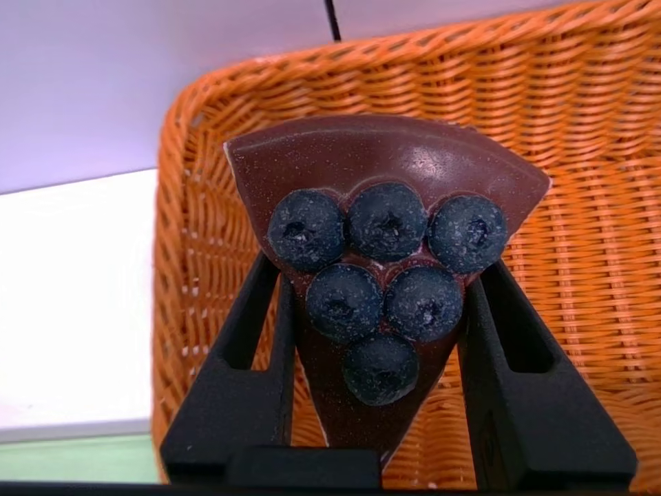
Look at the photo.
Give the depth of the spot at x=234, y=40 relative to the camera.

19.6 cm

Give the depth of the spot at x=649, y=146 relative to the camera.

24.4 cm

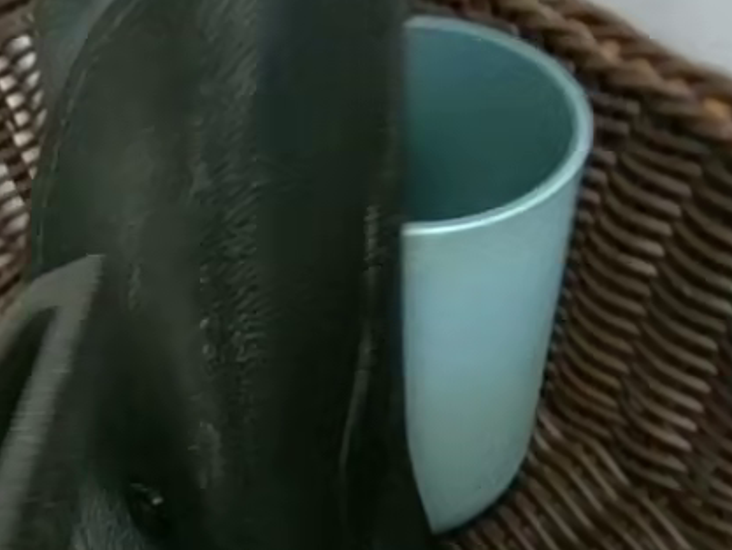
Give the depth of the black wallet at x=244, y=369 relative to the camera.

16.0 cm

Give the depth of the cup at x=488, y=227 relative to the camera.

21.0 cm

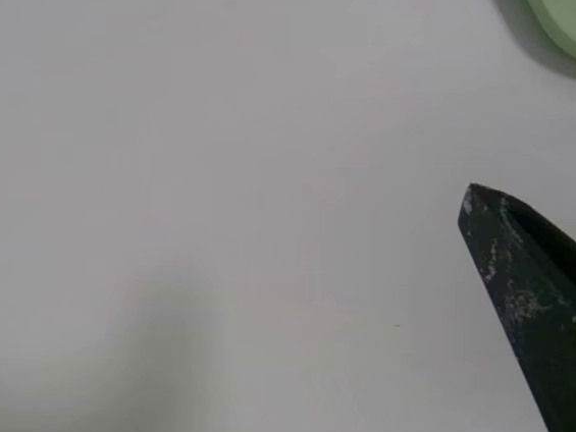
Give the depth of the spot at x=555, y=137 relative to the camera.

26.9 cm

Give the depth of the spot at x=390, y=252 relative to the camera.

24.9 cm

